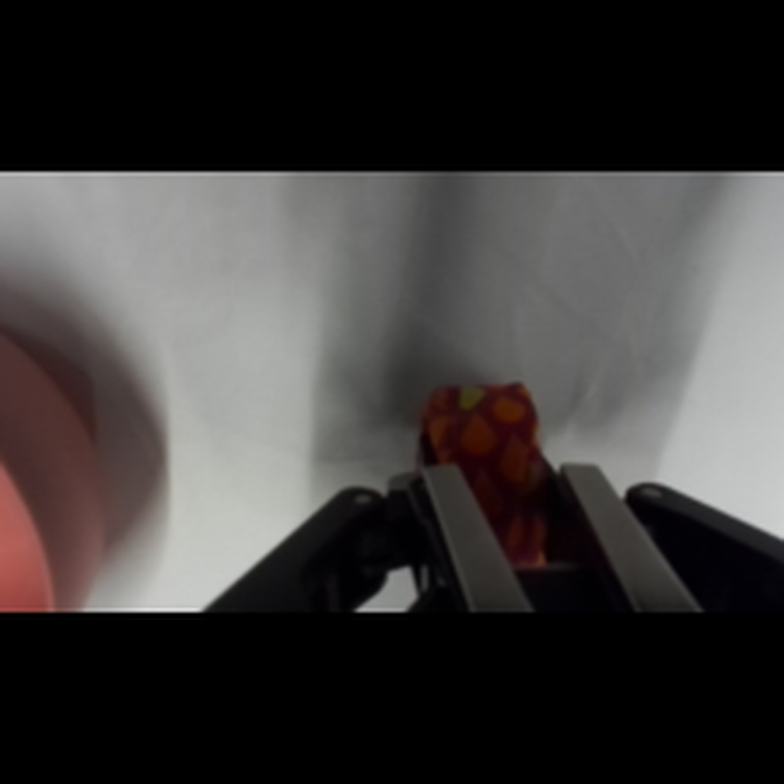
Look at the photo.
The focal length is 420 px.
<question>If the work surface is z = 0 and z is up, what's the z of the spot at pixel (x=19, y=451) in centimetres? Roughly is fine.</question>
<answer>~5 cm</answer>
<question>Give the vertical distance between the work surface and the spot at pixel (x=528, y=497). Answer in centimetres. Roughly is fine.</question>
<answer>~5 cm</answer>
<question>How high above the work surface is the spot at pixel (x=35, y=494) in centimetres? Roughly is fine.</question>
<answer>~5 cm</answer>
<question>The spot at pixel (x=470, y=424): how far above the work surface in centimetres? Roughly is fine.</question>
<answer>~4 cm</answer>
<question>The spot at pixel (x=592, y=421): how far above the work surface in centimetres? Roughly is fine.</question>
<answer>~0 cm</answer>
